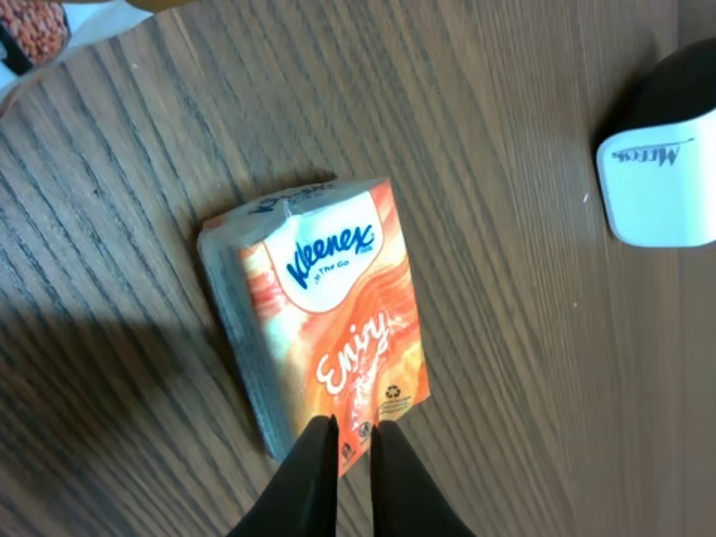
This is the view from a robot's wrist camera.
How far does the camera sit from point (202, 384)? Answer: 0.132 metres
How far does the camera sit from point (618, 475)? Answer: 0.403 metres
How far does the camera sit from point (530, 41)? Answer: 0.218 metres
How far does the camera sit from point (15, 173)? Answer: 0.097 metres
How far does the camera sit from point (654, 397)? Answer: 0.444 metres
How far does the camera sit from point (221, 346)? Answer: 0.134 metres
